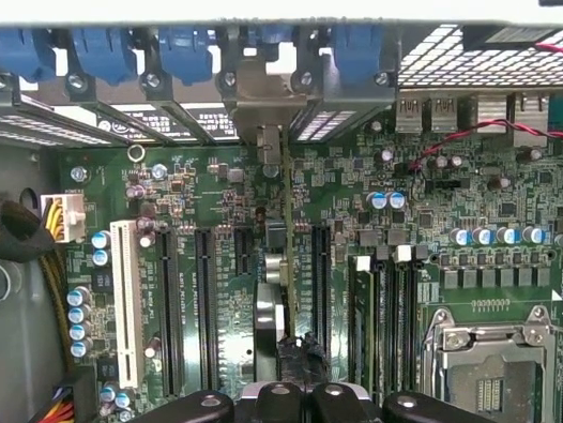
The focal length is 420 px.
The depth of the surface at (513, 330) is 23.0 centimetres.
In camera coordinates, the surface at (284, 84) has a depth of 11.6 centimetres.
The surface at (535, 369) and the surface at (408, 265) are 10.0 centimetres apart.
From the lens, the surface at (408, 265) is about 21.9 centimetres away.
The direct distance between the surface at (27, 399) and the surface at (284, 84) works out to 19.0 centimetres.
